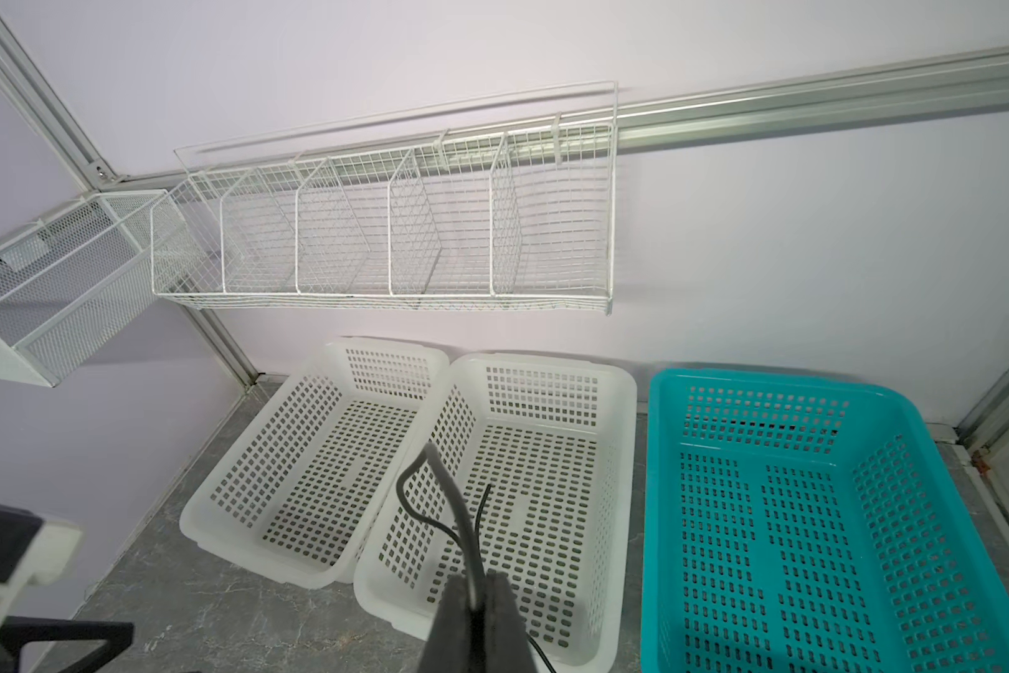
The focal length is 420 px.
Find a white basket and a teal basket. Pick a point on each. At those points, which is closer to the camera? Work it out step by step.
White basket: at (281, 510), depth ≈ 63.5 cm
Teal basket: at (829, 624), depth ≈ 41.6 cm
Depths: 41.6 < 63.5
Closer to the camera: teal basket
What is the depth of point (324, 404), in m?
0.73
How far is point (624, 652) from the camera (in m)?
0.43
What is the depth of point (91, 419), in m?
0.65
